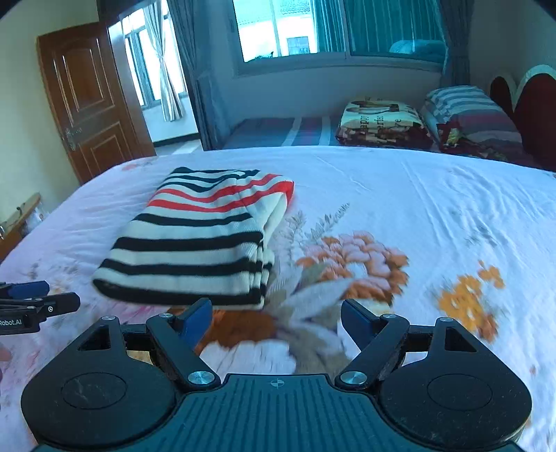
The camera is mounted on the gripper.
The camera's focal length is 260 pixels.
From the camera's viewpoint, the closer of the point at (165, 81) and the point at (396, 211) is the point at (396, 211).
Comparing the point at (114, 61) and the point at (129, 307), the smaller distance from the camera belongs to the point at (129, 307).
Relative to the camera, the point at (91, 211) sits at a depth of 43 centimetres.
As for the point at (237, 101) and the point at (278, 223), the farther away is the point at (237, 101).
